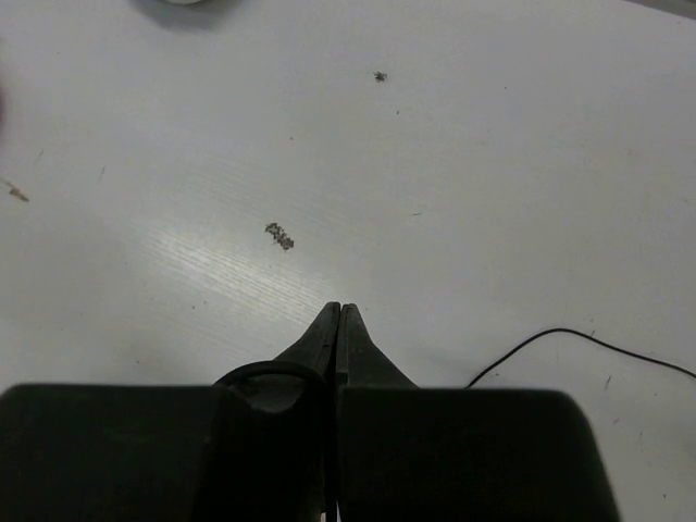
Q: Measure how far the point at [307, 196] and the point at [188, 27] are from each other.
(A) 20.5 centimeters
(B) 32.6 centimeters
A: A
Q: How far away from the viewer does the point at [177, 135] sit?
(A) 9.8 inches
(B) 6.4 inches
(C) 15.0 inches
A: C
